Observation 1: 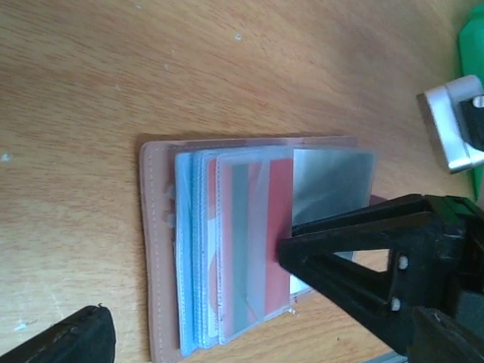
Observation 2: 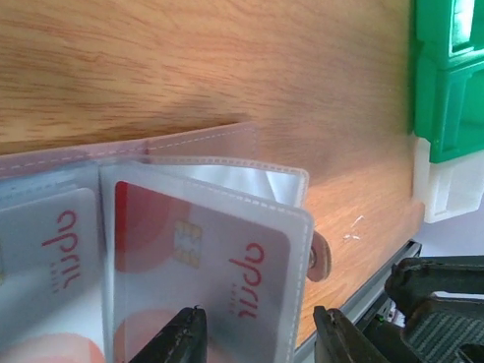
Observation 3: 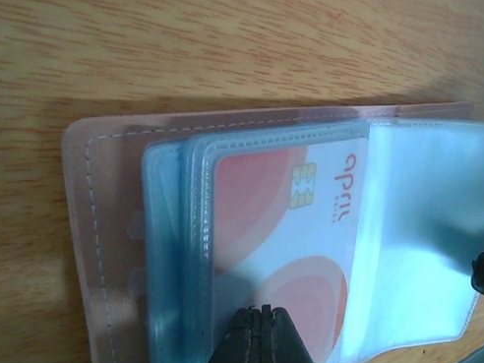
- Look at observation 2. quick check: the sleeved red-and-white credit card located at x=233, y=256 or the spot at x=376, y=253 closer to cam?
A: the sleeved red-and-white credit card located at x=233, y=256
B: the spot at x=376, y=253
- A
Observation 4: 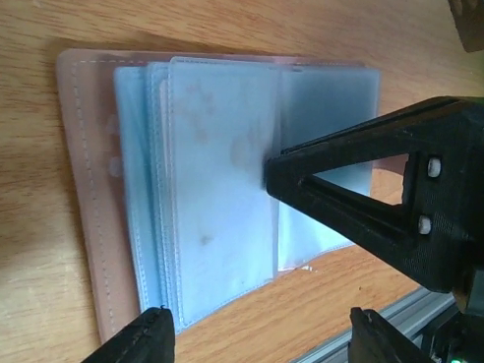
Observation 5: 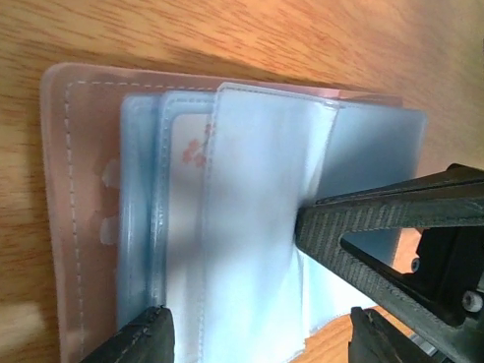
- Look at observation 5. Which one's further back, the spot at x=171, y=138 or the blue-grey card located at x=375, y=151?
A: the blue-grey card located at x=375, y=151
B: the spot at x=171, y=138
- A
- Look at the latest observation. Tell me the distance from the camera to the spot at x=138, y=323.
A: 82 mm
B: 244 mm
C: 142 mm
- A
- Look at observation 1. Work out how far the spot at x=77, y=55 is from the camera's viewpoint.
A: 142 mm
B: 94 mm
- A
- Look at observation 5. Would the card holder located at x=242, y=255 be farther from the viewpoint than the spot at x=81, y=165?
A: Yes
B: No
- A
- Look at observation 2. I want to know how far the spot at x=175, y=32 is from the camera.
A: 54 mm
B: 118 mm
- B
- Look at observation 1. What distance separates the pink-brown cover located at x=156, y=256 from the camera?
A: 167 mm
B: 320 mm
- A
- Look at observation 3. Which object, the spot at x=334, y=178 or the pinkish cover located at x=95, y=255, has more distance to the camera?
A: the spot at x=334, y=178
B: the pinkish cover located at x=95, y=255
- A
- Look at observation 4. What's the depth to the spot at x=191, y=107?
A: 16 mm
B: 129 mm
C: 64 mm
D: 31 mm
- B
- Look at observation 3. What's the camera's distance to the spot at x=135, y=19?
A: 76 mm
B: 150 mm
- A
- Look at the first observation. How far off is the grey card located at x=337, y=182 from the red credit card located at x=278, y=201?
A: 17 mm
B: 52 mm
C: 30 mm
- B
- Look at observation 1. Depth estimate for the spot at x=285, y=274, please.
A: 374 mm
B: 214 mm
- B
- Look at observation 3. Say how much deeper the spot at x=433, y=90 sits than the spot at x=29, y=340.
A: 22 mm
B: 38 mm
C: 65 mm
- C
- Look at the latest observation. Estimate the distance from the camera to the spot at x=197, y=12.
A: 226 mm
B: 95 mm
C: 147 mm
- B
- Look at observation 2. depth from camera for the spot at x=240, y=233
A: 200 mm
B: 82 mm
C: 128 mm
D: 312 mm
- B
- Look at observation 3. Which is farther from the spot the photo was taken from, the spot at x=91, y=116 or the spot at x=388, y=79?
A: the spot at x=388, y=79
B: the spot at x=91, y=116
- A
